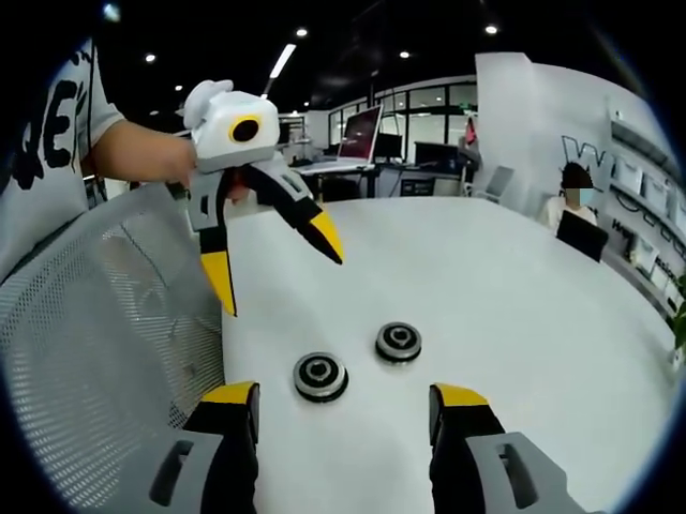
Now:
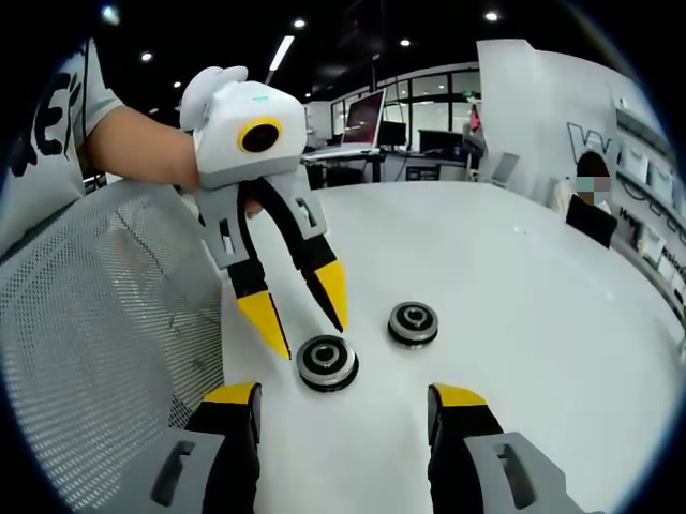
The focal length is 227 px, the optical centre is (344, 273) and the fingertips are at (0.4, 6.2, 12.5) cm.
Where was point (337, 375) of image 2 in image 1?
[330, 388]
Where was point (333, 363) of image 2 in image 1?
[326, 377]
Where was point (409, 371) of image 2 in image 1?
[395, 385]
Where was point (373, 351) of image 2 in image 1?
[362, 367]
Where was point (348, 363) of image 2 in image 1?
[339, 377]
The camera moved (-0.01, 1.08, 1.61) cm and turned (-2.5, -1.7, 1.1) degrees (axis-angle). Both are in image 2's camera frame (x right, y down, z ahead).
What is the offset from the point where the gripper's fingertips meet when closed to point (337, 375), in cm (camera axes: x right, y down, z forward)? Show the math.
In image 1: (330, 388)
Lens distortion: small
Without the rotation = (330, 388) rotated by (2.5, 1.7, -1.1) degrees = (339, 376)
Disparity in x = 339 - 337 = 2 px, too small to triangulate
Depth by eye ≈ 14.0 cm
Right of the camera ≈ -0.4 cm
Down from the camera ≈ 6.8 cm
From the fingertips = (right, down, depth) - fingertips = (-0.4, 6.8, 14.0) - (0.4, 6.2, 12.5) = (-0.8, 0.6, 1.5) cm
Between the fingers? maybe
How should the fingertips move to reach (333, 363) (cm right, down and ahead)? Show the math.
In image 1: (326, 377)
Lens distortion: small
Without the rotation = (326, 377) rotated by (2.5, 1.7, -1.1) degrees = (335, 365)
Disparity in x = 335 - 333 = 2 px, too small to triangulate
Depth by eye ≈ 14.6 cm
Right of the camera ≈ -0.7 cm
Down from the camera ≈ 6.1 cm
From the fingertips = (right, down, depth) - fingertips = (-0.7, 6.1, 14.6) - (0.4, 6.2, 12.5) = (-1.1, -0.1, 2.1) cm
Between the fingers? no
